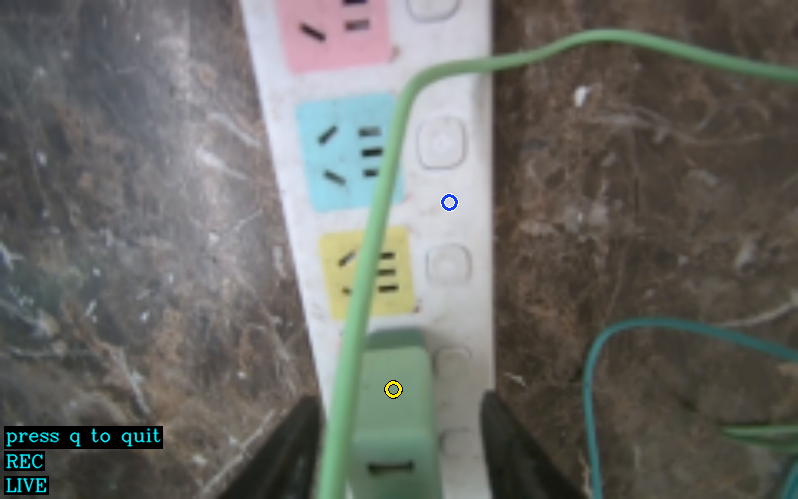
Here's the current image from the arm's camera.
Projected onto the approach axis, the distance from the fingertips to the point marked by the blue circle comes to 0.036 metres.
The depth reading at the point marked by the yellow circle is 0.085 metres.
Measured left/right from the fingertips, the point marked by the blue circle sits 0.020 metres right.
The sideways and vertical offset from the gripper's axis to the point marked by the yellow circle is 0.001 metres left and 0.013 metres up.
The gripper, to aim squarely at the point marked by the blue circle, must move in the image up.
